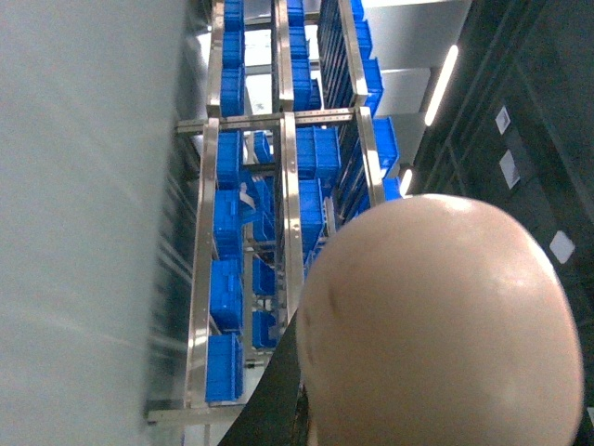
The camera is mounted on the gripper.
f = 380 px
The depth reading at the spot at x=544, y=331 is 6 cm.
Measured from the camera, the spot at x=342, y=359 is 7 cm away.
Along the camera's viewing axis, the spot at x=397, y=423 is 6 cm out.
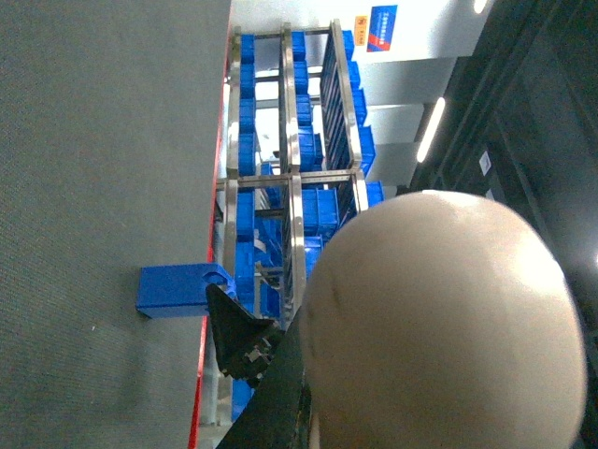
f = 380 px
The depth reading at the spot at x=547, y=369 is 6 cm.
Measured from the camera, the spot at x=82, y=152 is 32 cm away.
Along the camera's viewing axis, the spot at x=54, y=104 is 28 cm out.
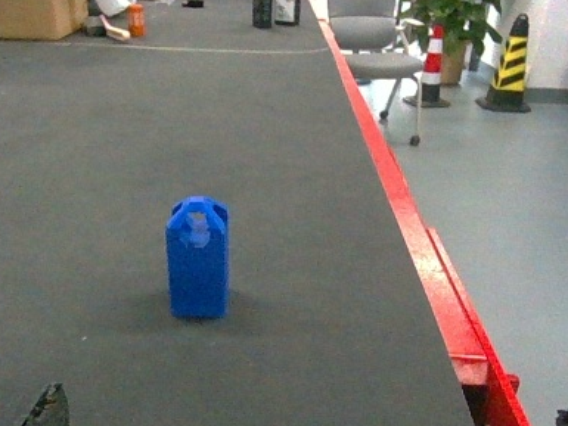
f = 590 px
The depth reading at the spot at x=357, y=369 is 43 cm.
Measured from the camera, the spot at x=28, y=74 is 124 cm away.
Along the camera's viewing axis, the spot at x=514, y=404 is 41 cm out.
